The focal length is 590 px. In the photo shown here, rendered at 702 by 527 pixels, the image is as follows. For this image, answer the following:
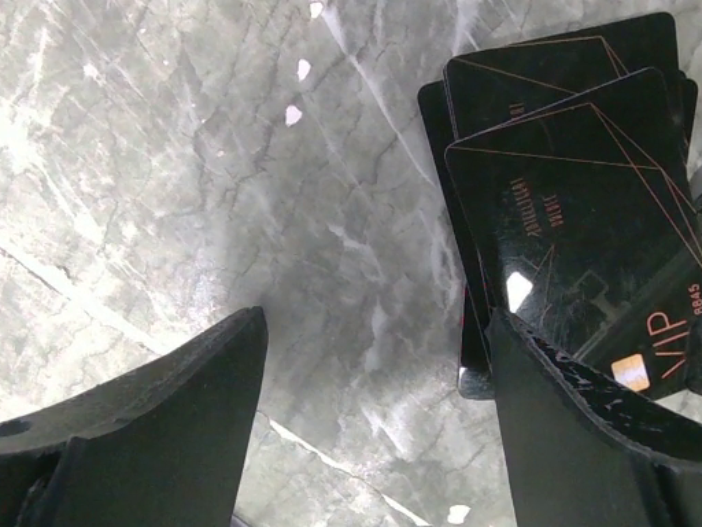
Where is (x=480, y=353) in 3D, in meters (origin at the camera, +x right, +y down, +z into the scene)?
(0.035, 0.024, 0.156)

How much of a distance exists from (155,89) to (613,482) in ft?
0.41

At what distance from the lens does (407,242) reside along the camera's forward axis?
14.9cm

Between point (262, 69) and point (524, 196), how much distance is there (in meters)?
0.07

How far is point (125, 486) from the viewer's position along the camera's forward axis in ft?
0.25

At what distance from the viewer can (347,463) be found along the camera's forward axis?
16.8cm

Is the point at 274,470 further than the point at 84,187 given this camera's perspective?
Yes

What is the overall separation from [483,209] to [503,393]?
0.04 m

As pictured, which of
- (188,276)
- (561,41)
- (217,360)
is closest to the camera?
(217,360)

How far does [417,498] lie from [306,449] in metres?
0.04

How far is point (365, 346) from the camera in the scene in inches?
6.20

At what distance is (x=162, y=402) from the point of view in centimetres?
8.9

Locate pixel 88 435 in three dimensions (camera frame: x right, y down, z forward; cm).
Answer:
(-3.1, 2.0, 7.3)

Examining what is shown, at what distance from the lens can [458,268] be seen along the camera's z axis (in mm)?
150

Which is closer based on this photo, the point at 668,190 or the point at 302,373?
the point at 668,190

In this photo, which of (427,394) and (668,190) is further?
(427,394)

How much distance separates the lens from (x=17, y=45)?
0.451 ft

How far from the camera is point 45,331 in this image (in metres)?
0.16

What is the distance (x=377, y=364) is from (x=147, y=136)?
81 millimetres

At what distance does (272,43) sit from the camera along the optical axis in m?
0.14

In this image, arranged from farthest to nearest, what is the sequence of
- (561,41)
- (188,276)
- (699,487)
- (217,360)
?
(188,276)
(561,41)
(217,360)
(699,487)

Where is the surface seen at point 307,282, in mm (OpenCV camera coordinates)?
(-11, 5, 152)

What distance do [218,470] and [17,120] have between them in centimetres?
9.3
